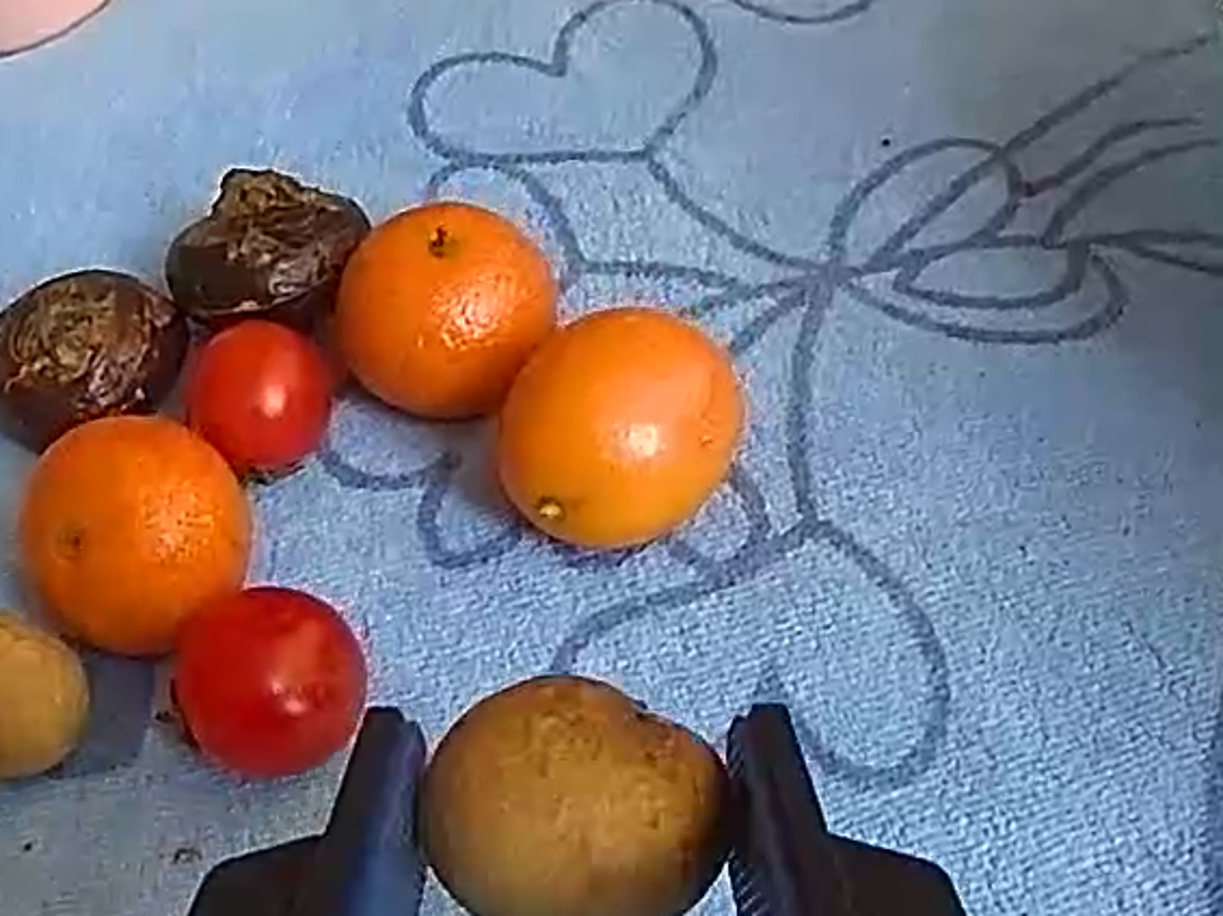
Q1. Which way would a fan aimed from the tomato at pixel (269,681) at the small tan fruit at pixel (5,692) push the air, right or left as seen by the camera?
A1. left

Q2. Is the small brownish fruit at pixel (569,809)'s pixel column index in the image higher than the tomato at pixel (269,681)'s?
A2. yes

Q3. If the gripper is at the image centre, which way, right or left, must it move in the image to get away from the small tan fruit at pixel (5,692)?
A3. right

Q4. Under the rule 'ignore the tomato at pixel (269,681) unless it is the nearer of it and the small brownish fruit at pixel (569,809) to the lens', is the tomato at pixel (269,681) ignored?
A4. yes

